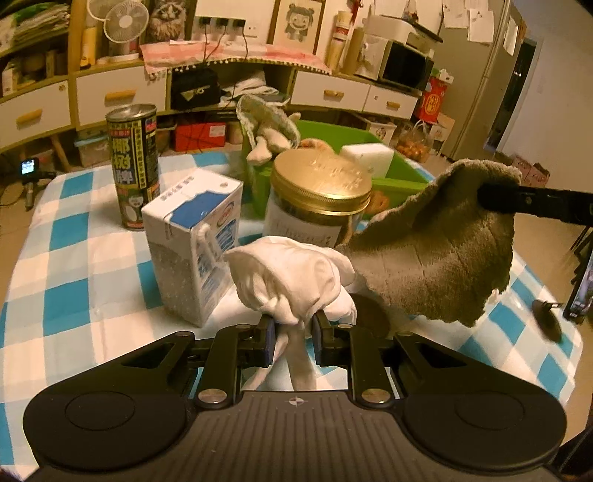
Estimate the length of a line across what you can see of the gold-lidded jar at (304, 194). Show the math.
Physical size: about 7.2 cm
Edges: (271, 188), (366, 206)
Size in the image = sqrt((366 - 271)^2 + (206 - 188)^2) = 97 px
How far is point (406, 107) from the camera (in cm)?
147.3
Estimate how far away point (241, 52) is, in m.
0.883
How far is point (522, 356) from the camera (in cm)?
22.7
